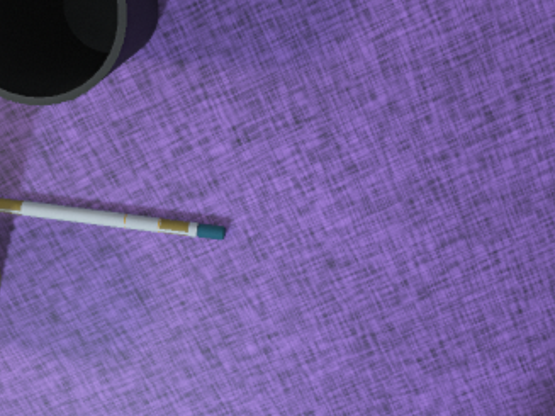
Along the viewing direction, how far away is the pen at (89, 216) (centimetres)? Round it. 39 centimetres
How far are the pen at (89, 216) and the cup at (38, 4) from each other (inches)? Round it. 4 inches
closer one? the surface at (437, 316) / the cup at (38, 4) the cup at (38, 4)
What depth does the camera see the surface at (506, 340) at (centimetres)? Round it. 40 centimetres
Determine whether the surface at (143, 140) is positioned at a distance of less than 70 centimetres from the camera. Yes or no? yes
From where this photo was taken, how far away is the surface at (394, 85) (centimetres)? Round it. 37 centimetres
